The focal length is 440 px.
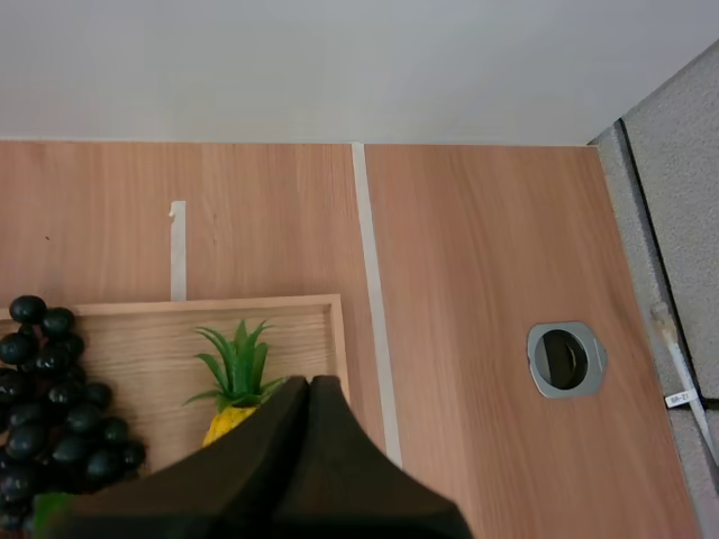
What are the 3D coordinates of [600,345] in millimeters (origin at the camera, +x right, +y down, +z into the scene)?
(228, 68, 413)

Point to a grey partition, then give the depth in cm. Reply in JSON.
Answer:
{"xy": [674, 226], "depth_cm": 39.4}

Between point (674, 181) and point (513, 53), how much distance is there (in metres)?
0.20

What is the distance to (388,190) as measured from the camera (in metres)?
0.41

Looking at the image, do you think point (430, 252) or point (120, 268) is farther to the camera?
point (430, 252)

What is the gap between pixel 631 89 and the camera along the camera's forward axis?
0.38 metres

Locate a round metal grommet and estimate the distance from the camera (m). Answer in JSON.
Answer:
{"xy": [566, 358], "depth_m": 0.406}

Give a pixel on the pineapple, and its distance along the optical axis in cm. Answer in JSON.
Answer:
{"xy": [233, 389], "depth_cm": 29.4}

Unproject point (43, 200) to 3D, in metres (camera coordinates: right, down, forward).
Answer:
(-0.262, -0.060, 0.354)

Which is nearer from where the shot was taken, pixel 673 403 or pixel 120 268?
pixel 120 268

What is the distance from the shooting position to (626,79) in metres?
0.37

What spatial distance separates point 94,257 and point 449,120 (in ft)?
1.08

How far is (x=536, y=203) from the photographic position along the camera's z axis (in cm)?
44.1

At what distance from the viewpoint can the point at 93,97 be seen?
0.32 meters

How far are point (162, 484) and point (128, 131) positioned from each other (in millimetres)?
392

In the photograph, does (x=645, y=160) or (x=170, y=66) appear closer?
(x=170, y=66)

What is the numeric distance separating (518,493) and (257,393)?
23.7cm

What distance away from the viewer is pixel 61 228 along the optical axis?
0.35 m

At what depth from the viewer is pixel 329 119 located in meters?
0.38

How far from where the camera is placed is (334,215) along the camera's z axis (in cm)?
39.8
